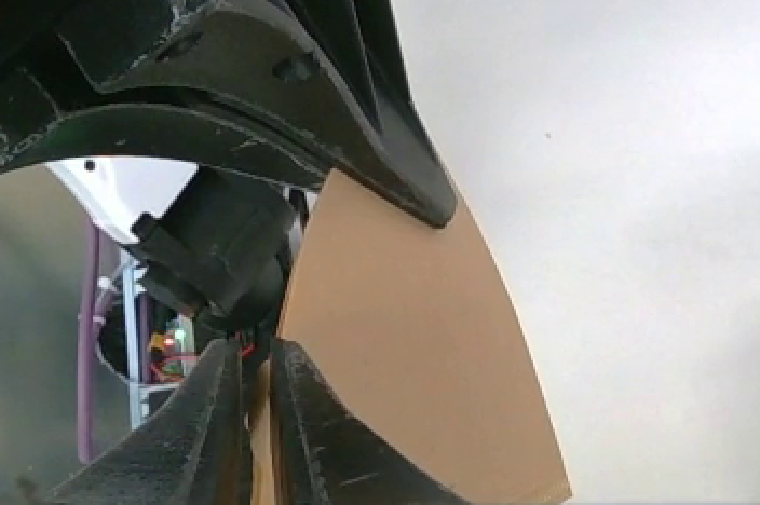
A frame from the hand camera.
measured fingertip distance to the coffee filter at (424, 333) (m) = 0.062
